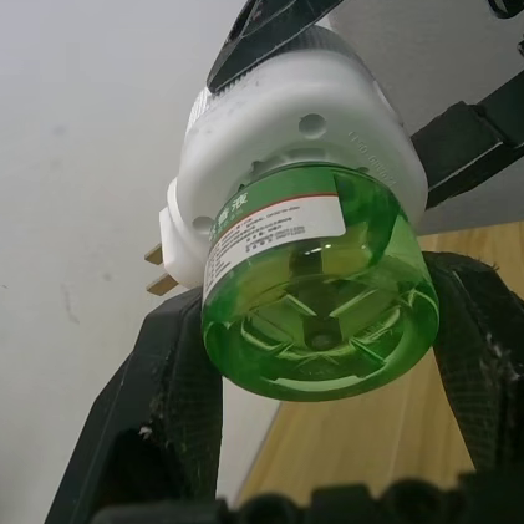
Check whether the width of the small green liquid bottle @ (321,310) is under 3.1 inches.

yes

